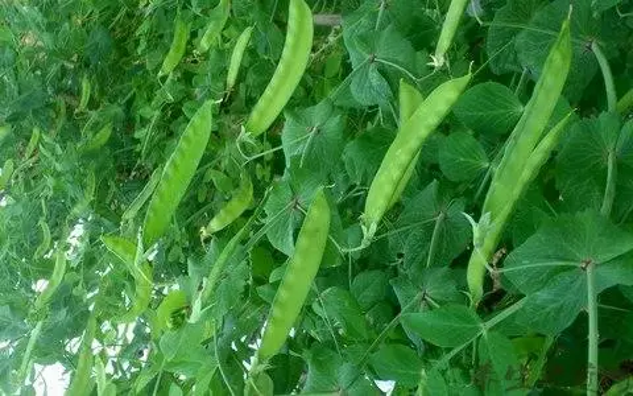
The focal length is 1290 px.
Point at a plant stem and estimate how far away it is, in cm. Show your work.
Position in the image: (605, 77)
Endpoints: (595, 41), (615, 111)
Apparent span = sqrt((615 - 595)**2 + (111 - 41)**2) = 73 px
True span ~ 3.2 cm
Distance = focal length * true span / apparent span = 1290 * 3.2 / 73 = 56.5 cm
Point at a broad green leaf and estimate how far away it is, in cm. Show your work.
Position in the image: (429, 225)
Endpoints: (414, 269), (447, 192)
Apparent span = sqrt((447 - 414)**2 + (269 - 192)**2) = 84 px
True span ~ 3.9 cm
Distance = focal length * true span / apparent span = 1290 * 3.9 / 84 = 59.9 cm
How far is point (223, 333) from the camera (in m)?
0.634
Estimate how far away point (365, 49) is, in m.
0.627
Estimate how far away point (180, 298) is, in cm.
67.3
